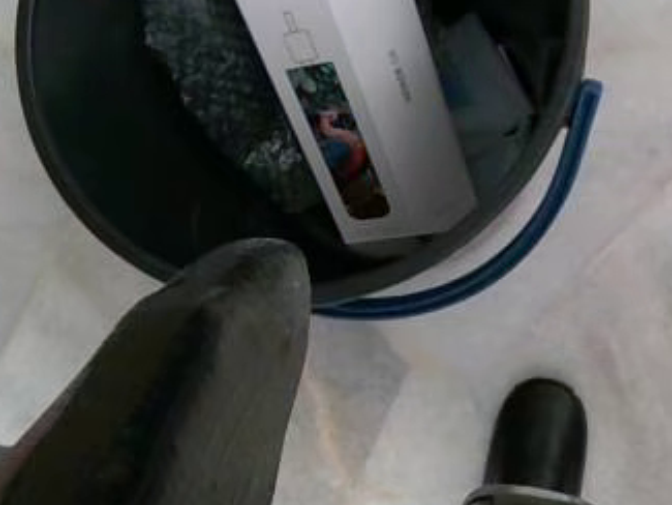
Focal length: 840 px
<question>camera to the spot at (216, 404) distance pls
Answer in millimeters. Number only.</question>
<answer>74</answer>
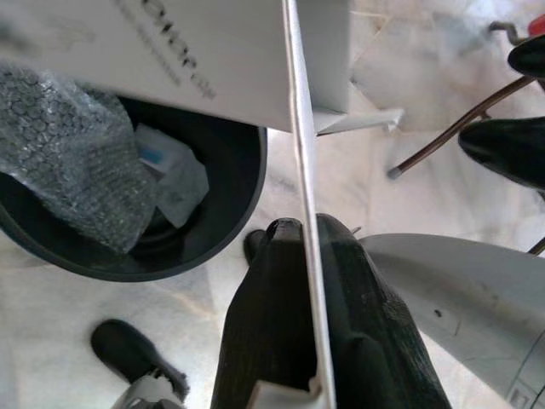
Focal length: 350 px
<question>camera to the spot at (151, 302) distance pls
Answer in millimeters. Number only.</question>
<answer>608</answer>
